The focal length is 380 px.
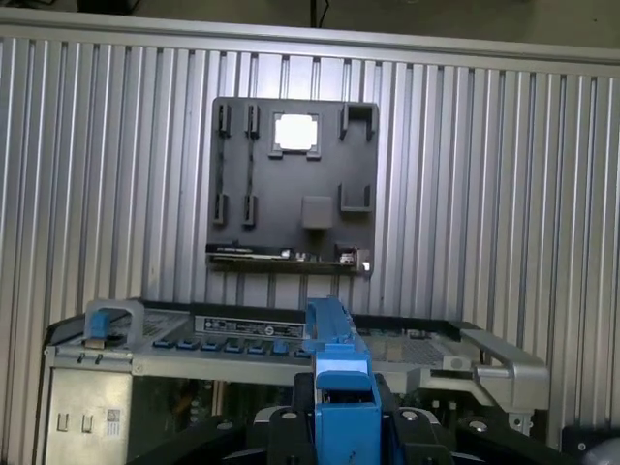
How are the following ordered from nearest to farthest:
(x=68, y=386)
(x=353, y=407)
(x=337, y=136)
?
(x=353, y=407), (x=68, y=386), (x=337, y=136)

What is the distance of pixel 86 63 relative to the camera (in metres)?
0.47

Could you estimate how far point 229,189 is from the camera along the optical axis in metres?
0.47

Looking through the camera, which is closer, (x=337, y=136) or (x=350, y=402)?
(x=350, y=402)

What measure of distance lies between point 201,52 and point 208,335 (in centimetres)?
34.8

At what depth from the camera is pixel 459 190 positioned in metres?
0.48

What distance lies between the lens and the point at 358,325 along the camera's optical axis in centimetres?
45.7

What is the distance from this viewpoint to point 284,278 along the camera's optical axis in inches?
18.74

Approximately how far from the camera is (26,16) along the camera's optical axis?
476 millimetres

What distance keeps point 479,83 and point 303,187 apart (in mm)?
263

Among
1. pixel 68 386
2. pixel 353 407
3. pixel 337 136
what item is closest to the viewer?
pixel 353 407

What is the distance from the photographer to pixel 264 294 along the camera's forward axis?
47.5 centimetres

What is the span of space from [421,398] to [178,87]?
1.589 feet

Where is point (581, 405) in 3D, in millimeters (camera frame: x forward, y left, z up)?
(478, -346, -214)

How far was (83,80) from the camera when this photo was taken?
0.47 m

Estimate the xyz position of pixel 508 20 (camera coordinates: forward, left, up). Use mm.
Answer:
(1366, -720, 784)

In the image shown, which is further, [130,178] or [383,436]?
[130,178]

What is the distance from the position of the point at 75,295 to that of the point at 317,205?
34.4cm

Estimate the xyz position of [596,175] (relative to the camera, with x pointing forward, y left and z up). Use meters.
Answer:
(0.485, -0.369, 0.079)

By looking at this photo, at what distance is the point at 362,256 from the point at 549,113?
1.007 feet

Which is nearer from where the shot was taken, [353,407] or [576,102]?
[353,407]

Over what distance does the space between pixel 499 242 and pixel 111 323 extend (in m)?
0.45

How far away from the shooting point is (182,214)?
0.47 m
